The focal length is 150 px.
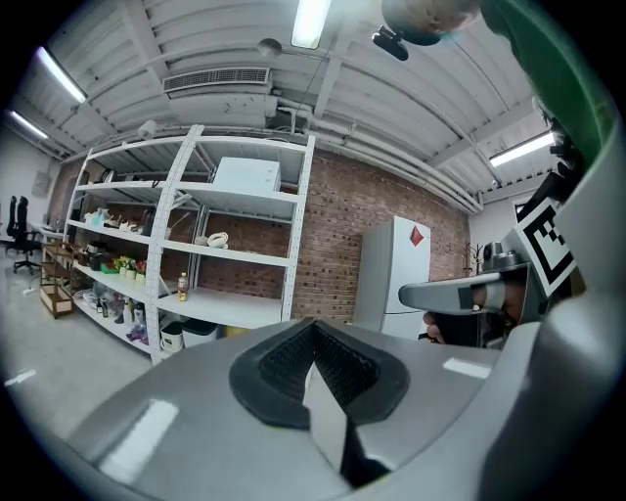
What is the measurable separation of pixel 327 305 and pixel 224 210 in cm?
149.6

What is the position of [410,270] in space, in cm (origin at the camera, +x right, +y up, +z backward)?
(87.3, -19.1, -114.6)

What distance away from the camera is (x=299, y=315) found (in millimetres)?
1521

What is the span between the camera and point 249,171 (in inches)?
35.93

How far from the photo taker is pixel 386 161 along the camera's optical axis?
168.6 cm

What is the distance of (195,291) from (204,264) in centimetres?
31.9

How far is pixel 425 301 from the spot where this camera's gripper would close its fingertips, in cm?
10.6

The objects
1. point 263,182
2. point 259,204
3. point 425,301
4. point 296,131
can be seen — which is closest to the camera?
point 425,301

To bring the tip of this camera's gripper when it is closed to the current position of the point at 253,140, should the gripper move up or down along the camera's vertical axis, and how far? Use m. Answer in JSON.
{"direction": "up", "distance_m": 0.842}

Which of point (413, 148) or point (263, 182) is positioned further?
point (413, 148)

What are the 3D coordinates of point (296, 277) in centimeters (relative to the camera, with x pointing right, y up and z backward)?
(-14.9, -30.4, -154.7)

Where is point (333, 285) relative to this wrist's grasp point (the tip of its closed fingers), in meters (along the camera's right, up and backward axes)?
(0.241, -0.356, -1.509)

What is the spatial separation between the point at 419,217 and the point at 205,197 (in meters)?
2.690

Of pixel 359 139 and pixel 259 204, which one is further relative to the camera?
pixel 359 139

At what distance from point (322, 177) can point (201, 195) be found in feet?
4.295

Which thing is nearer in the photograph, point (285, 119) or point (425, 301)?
point (425, 301)

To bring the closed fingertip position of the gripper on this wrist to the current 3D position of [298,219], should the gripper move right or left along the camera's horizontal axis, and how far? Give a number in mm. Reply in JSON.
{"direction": "left", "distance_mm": 84}

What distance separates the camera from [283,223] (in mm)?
1536

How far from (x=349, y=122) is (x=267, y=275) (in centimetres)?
213.6

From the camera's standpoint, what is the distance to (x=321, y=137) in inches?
56.94

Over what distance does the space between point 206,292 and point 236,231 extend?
0.666 m

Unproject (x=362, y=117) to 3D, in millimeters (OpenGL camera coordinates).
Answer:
(640, 1630, -1418)

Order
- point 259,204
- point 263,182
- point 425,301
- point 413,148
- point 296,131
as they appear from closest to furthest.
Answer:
point 425,301 → point 263,182 → point 259,204 → point 296,131 → point 413,148

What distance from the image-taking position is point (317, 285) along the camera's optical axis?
1584mm

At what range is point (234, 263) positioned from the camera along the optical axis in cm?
141.6

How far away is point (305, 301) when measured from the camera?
1.545 meters

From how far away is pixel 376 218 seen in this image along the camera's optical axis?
1792 millimetres
